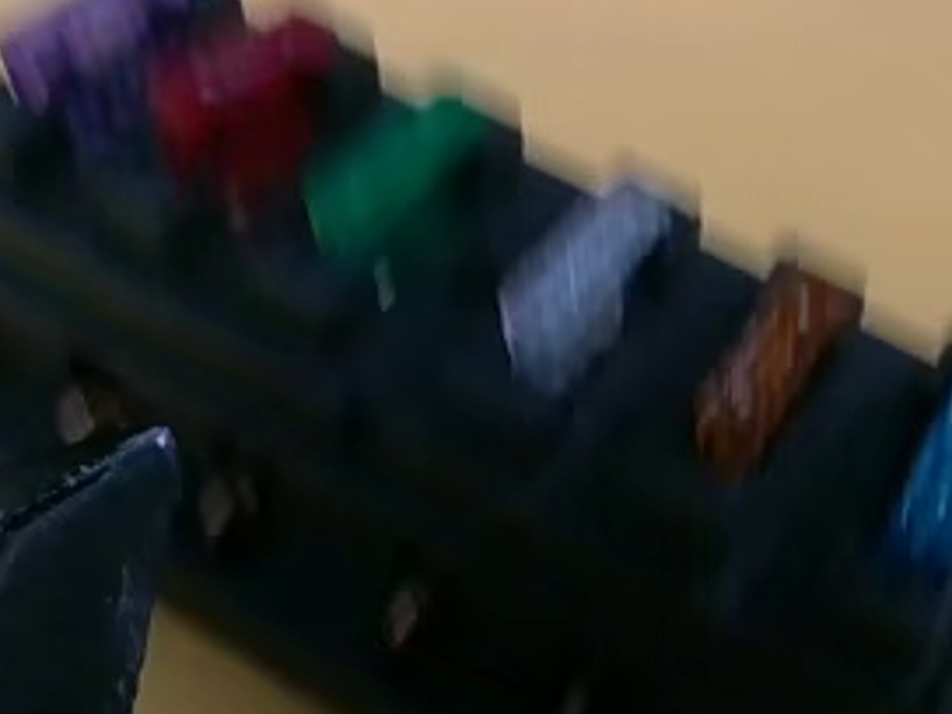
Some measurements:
Input: What is the length of the green fuse @ column 365, row 190 at its widest or tallest, whichever is longer (mm)? No need to be exact. Don't use digits.
Output: seventeen millimetres
Input: What is the depth value of the green fuse @ column 365, row 190 (mm)? No need to be exact. Don't use digits.
Output: one hundred sixteen millimetres
